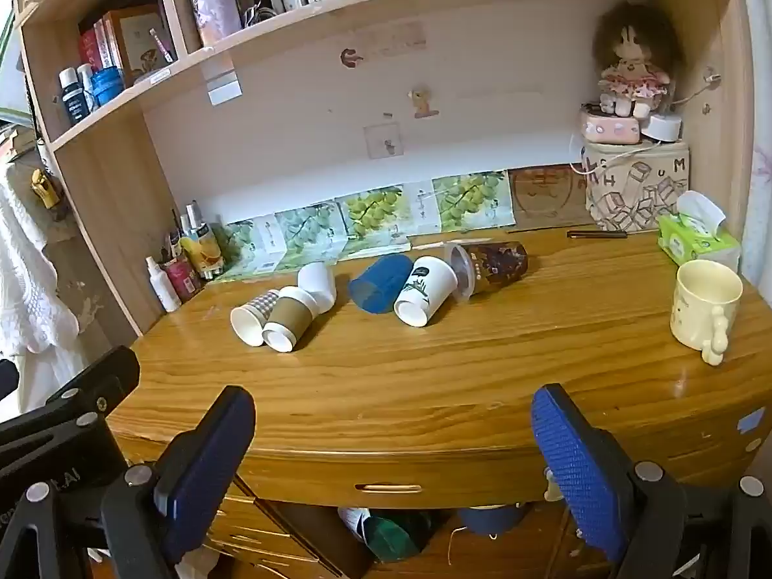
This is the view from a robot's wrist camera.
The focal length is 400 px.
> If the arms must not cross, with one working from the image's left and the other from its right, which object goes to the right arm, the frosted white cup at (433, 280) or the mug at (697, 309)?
The mug
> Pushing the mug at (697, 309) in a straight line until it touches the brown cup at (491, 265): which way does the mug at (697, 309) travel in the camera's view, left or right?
Left
